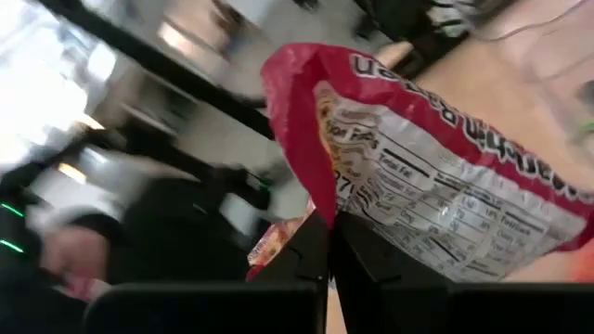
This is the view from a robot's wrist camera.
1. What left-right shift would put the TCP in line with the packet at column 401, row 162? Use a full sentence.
I need to move sideways to line up with the packet at column 401, row 162, and the move is 2.3 centimeters right.
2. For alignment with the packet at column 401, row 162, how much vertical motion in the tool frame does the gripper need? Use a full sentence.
In the end effector frame, the vertical misalignment between the approach axis and the packet at column 401, row 162 is 2.3 centimeters up.
